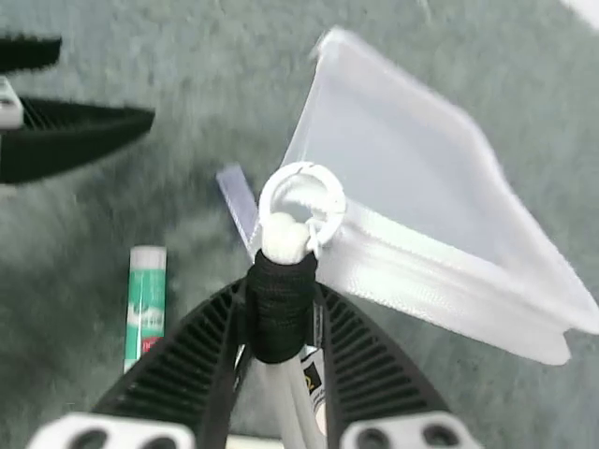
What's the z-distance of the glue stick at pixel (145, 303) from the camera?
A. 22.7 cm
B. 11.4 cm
A. 22.7 cm
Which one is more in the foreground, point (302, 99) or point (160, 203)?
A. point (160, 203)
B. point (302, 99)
A. point (160, 203)
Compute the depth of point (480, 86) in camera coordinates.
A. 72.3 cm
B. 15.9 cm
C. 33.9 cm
C. 33.9 cm
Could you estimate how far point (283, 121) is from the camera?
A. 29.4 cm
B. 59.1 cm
A. 29.4 cm
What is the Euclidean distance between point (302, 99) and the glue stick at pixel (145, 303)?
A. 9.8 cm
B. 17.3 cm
B. 17.3 cm
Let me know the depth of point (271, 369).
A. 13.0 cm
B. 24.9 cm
A. 13.0 cm
